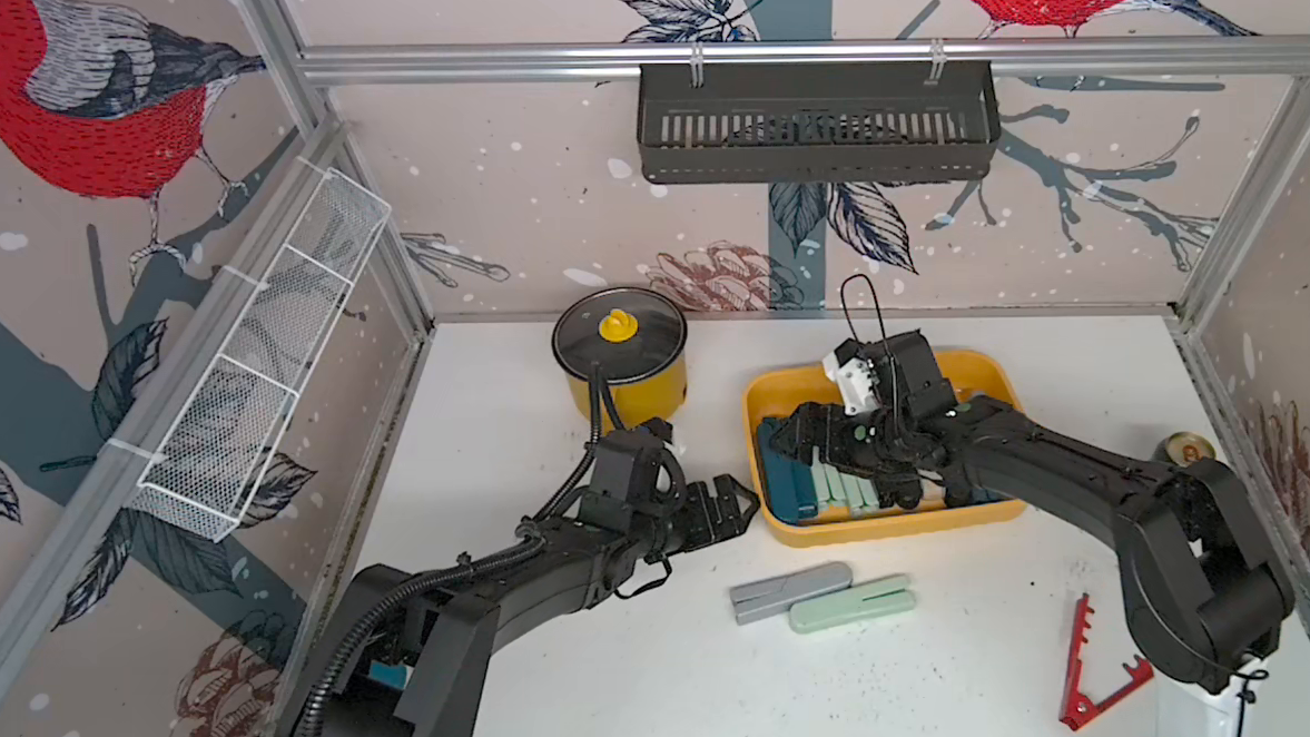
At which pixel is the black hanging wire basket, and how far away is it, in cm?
(751, 123), 108.2 cm
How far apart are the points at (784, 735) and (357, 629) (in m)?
0.525
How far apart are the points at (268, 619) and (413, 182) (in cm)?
57.2
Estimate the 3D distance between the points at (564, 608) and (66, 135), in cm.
57.1
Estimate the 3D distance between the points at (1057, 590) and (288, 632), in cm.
90.4
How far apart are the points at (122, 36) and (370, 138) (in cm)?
31.8
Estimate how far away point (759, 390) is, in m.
1.063
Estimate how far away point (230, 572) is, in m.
0.859
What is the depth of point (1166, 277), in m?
1.225
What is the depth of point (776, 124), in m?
1.070
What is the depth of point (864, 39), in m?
0.963
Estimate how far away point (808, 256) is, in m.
1.206
